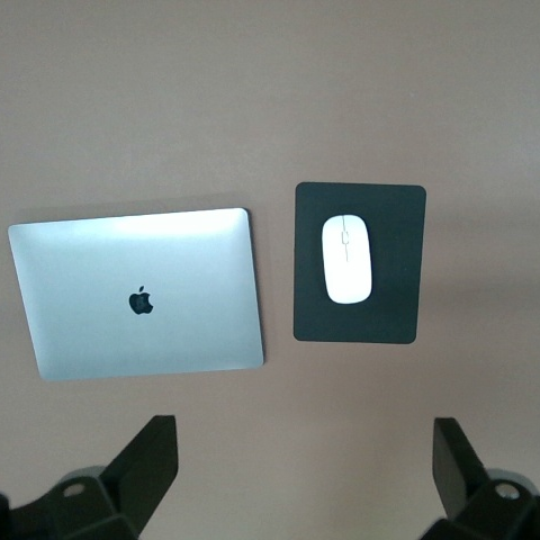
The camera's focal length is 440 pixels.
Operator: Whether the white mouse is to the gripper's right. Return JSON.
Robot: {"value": true}
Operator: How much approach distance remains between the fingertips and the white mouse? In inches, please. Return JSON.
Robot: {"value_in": 14.9}
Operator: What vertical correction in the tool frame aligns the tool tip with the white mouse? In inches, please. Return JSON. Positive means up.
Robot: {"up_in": 3.0}
